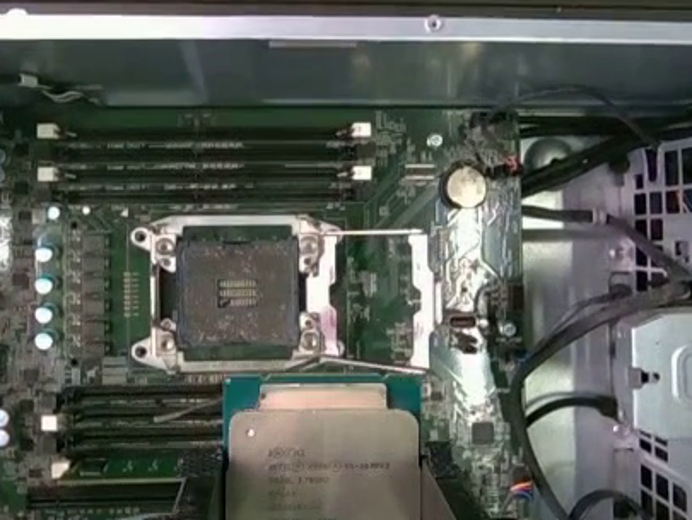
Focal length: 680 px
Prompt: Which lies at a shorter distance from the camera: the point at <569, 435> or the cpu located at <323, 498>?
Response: the cpu located at <323, 498>

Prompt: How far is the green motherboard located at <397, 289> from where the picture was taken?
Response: approx. 34.5cm

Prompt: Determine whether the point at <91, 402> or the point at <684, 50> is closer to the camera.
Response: the point at <684, 50>

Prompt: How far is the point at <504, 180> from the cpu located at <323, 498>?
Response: approx. 23.3cm

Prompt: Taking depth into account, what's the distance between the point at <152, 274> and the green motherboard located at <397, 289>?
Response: approx. 12.0cm

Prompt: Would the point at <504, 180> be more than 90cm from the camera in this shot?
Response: no

